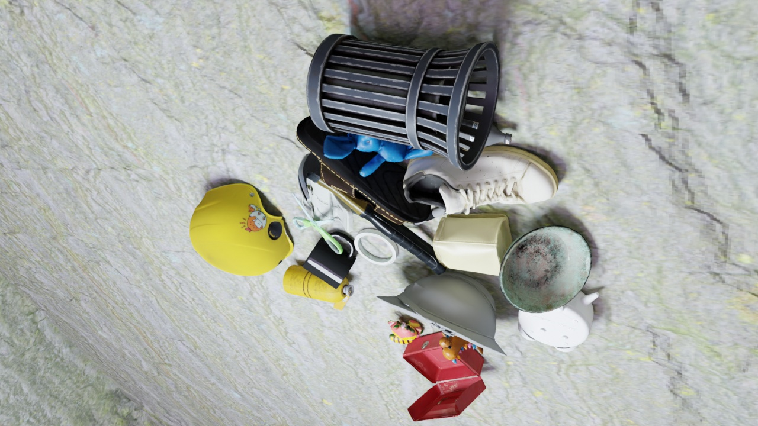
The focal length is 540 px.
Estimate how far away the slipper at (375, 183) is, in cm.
91.3
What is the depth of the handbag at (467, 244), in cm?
94.5
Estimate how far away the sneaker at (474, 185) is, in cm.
83.3
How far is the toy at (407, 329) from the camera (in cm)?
124.9
